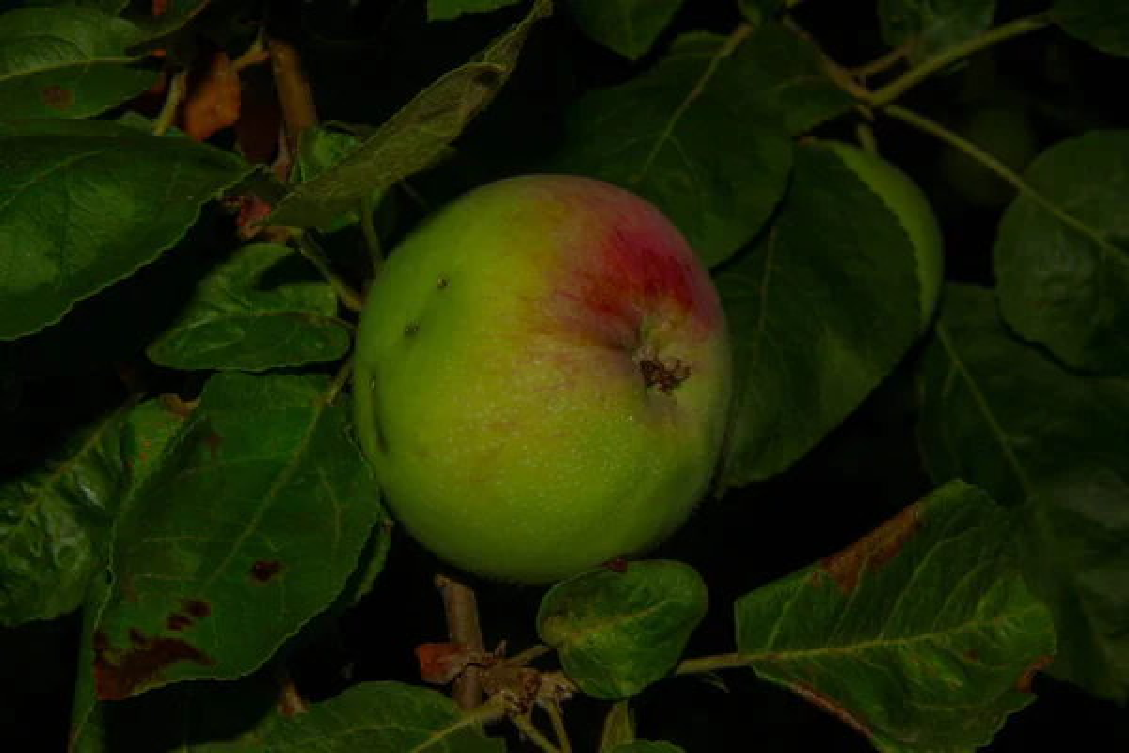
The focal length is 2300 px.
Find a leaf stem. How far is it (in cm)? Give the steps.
Pixel: (956, 55)
Edges: (870, 100), (1043, 14)
Size in pixels = √((1043 − 870)² + (100 − 14)²) = 193 px
Actual size ≈ 4.2 cm
Depth = focal length × actual size ÷ size in pixels = 2300 × 4.2 ÷ 193 = 50.1 cm
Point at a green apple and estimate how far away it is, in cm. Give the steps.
Pixel: (542, 379)
Edges: (508, 578), (576, 179)
Size in pixels = √((576 − 508)² + (578 − 179)²) = 405 px
Actual size ≈ 6.7 cm
Depth = focal length × actual size ÷ size in pixels = 2300 × 6.7 ÷ 405 = 38.0 cm
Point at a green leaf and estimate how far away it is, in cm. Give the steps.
Pixel: (813, 315)
Edges: (764, 477), (855, 176)
Size in pixels = √((855 − 764)² + (477 − 176)²) = 314 px
Actual size ≈ 6.3 cm
Depth = focal length × actual size ÷ size in pixels = 2300 × 6.3 ÷ 314 = 46.1 cm
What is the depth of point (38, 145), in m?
0.379
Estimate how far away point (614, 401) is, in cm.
37.9
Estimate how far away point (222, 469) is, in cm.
39.1
